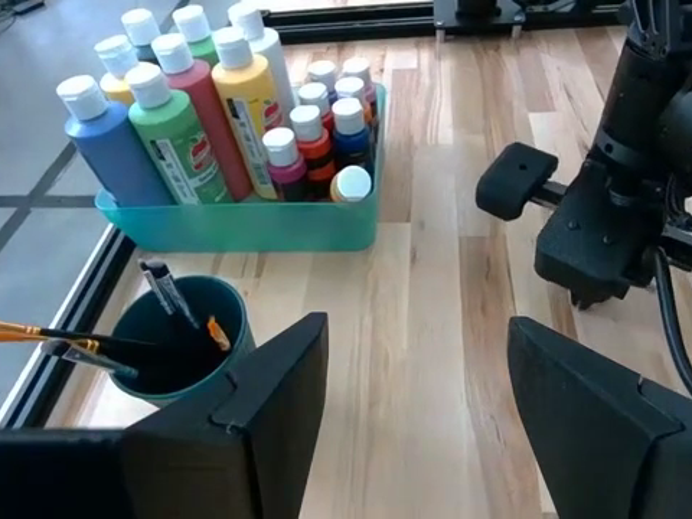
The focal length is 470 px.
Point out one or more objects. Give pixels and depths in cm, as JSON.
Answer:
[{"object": "cup", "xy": [175, 346], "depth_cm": 31.1}]

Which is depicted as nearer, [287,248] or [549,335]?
[549,335]

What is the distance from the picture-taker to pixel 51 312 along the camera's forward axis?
155.0 cm

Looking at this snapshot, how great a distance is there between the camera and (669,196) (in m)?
0.26

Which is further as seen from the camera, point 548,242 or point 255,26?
point 255,26

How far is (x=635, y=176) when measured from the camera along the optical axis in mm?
264

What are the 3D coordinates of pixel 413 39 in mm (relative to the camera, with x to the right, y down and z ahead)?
(99, -323, 680)

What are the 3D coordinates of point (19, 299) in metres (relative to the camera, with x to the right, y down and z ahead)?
(-1.076, 0.132, 1.609)

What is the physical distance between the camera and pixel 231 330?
318 mm

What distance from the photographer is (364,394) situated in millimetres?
345

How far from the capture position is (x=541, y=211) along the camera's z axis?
43.4 cm

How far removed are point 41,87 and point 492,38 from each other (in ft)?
8.81

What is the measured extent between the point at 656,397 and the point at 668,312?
0.26 m

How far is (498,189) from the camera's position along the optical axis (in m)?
0.34

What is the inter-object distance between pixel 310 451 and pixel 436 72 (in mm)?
612

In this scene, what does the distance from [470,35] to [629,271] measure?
0.52m

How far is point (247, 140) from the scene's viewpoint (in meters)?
0.44

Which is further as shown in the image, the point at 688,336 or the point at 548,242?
the point at 688,336
